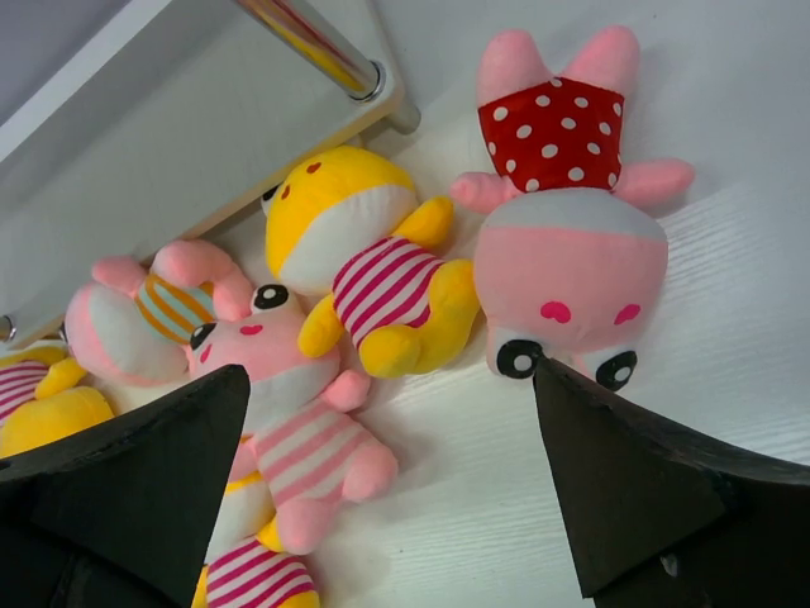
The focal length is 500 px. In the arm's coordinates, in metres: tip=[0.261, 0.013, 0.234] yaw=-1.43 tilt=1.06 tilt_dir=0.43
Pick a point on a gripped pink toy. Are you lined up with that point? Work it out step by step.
Gripped pink toy: pixel (572, 253)
Spot straight below the gripper: (518, 368)
Gap right in the image ~ 0.037 m
Gap up in the image ~ 0.056 m
Image right, in the arm's axes = (cos(yaw), sin(yaw)) = (cos(-1.43), sin(-1.43)) = (0.140, -0.990)
Image up, in the arm's axes = (-sin(yaw), cos(yaw)) = (0.990, 0.140)
Move = gap right * image right + gap up * image up = 0.037 * (0.140, -0.990) + 0.056 * (0.990, 0.140) = (0.061, -0.029) m
New position = tip + move = (0.261, 0.013) + (0.061, -0.029) = (0.322, -0.016) m
Length of the move = sqrt(0.061**2 + (-0.029)**2) = 0.068 m
Lined up (within 0.02 m)? 0.068 >= 0.02, so no
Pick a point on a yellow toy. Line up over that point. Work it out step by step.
Yellow toy: pixel (352, 233)
Spot straight below the gripper: (518, 368)
Gap right in the image ~ -0.103 m
Gap up in the image ~ 0.088 m
Image right, in the arm's axes = (cos(yaw), sin(yaw)) = (cos(-1.43), sin(-1.43)) = (0.140, -0.990)
Image up, in the arm's axes = (-sin(yaw), cos(yaw)) = (0.990, 0.140)
Move = gap right * image right + gap up * image up = -0.103 * (0.140, -0.990) + 0.088 * (0.990, 0.140) = (0.073, 0.114) m
New position = tip + move = (0.261, 0.013) + (0.073, 0.114) = (0.334, 0.127) m
Length of the move = sqrt(0.073**2 + 0.114**2) = 0.135 m
Lined up already (within 0.02 m)? 0.135 >= 0.02, so no
